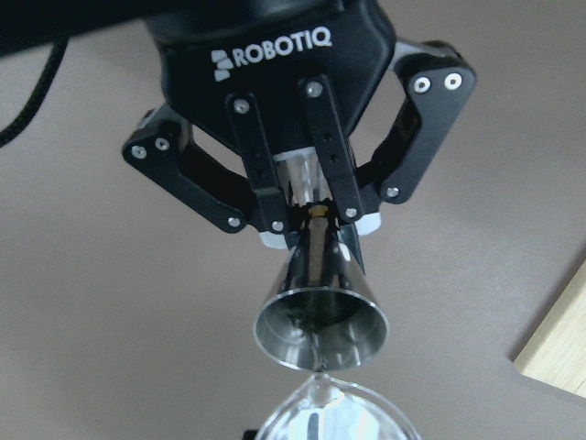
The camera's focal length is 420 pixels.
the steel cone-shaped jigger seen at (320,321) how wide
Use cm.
About 4.6 cm

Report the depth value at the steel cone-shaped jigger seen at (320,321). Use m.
About 0.172 m

